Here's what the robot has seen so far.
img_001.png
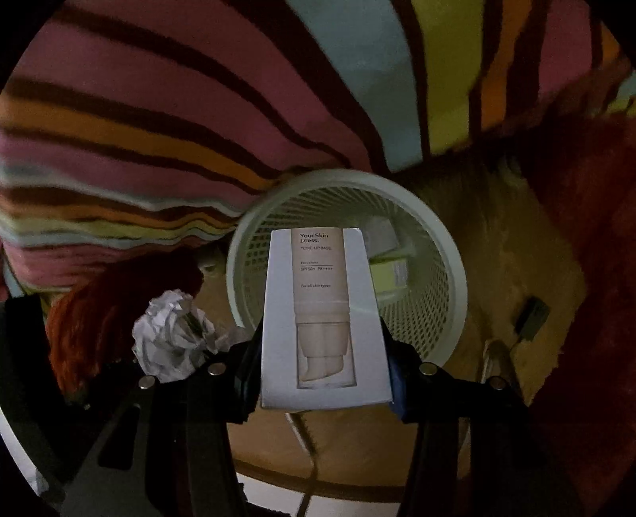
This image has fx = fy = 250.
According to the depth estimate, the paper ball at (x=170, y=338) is 11 cm from the camera.
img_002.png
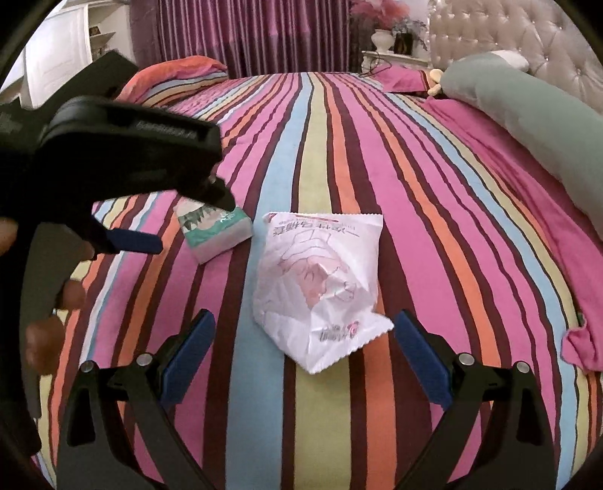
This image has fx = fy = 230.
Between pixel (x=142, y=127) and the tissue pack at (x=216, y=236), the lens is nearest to pixel (x=142, y=127).
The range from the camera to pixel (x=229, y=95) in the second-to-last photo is 7 cm.
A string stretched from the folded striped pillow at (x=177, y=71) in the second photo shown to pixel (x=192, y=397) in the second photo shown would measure 109 cm.
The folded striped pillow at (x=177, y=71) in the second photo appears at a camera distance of 64 cm.
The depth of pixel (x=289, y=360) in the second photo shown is 12 cm.
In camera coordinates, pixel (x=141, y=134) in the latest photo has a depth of 6 cm.
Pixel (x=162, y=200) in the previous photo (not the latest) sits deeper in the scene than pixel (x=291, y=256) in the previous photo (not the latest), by 3 cm.
